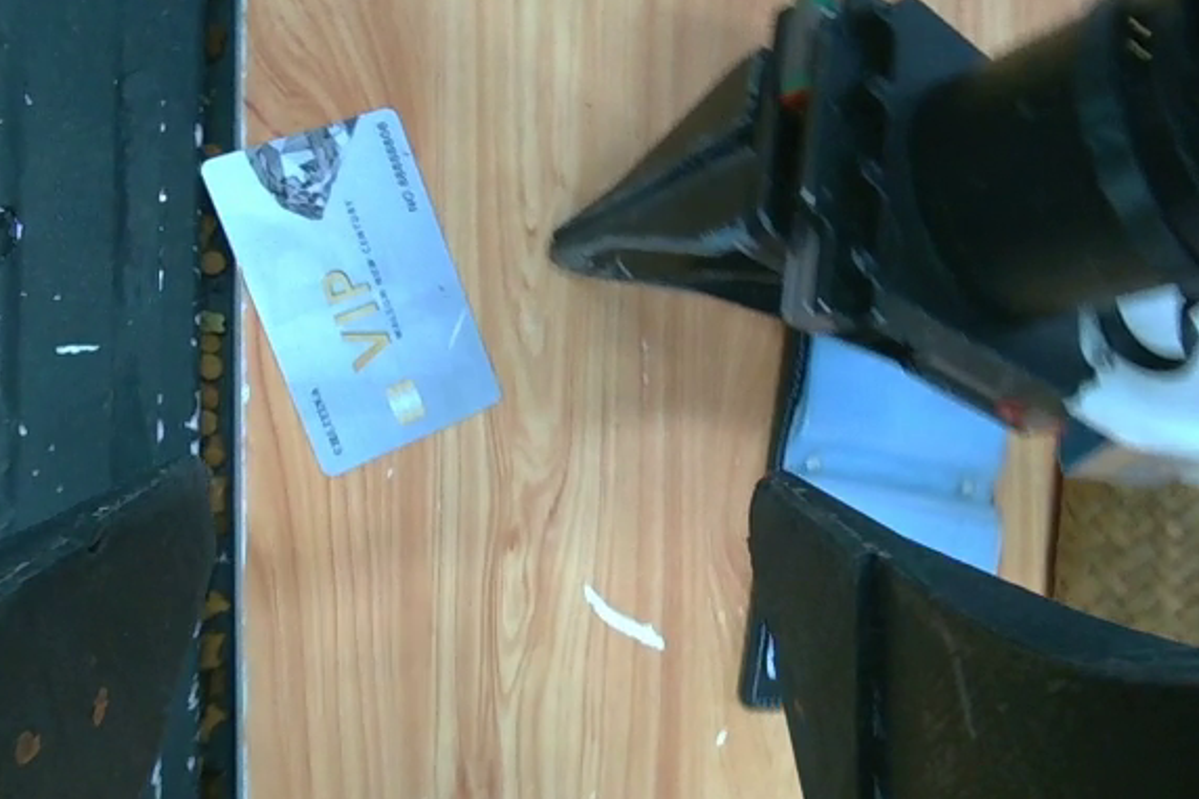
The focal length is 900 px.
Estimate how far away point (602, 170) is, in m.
0.268
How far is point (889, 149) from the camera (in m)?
0.179
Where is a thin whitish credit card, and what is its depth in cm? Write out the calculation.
Location: (323, 206)
Edges: (295, 135), (415, 439)
Apparent size = sqrt((415 - 295)^2 + (439 - 135)^2) = 327 px
True size: about 8.5 cm
Depth = focal length * true size / apparent size = 900 * 8.5 / 327 = 23.4 cm
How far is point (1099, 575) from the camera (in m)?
0.325
